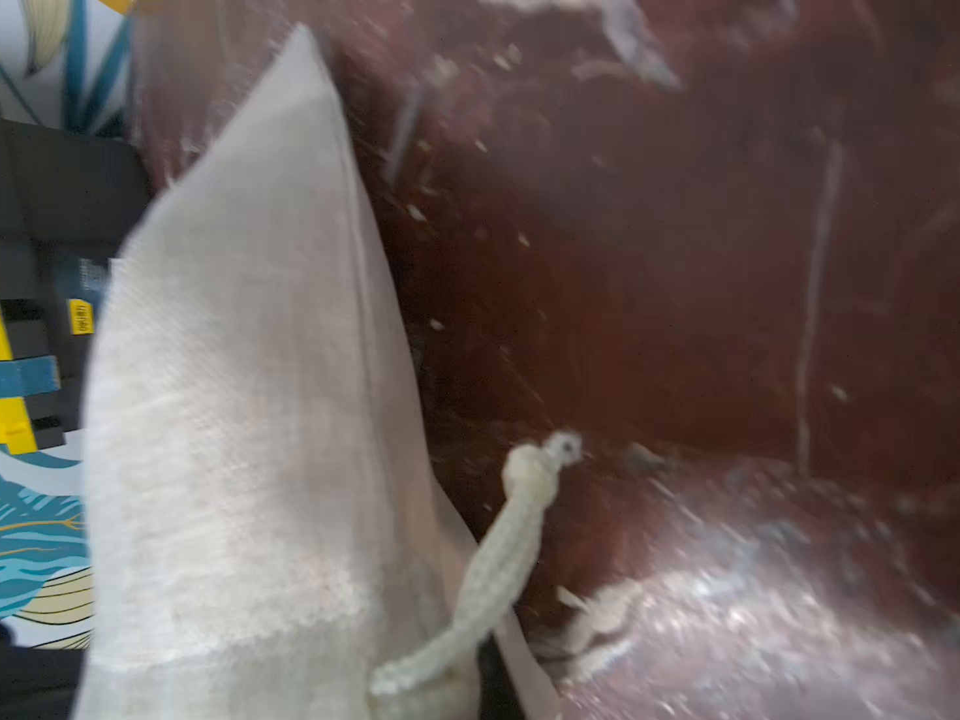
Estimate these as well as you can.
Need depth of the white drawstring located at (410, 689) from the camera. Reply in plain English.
I'd estimate 7.2 cm.
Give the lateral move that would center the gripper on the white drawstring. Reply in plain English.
From here, 0.6 cm left.
